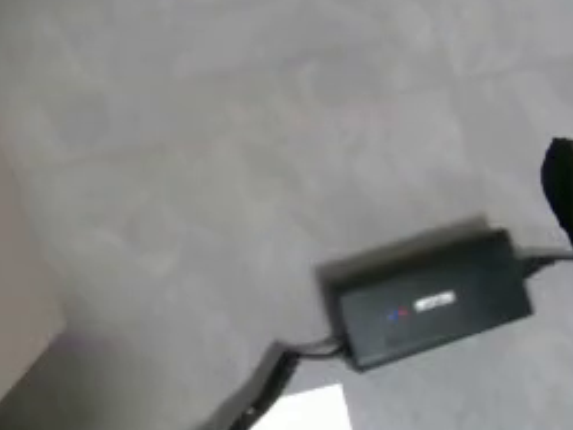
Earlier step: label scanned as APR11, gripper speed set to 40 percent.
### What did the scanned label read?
APR11

### Estimate the distance between the camera and the surface at <263, 201>.
It's roughly 0.794 meters from the lens.

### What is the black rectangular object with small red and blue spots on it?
a power adapter

### Can you measure the black power brick at <426, 297> to the surface at <148, 113>?
Straight line: 0.343 meters.

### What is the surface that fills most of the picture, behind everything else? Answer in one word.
Floor

### Range to the surface at <369, 311>?
Estimated at 0.789 meters.

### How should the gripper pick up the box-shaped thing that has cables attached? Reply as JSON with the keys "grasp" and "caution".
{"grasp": "close on the two long sides of the casing, near the middle", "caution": "do not pull on the cables and leave them some slack"}

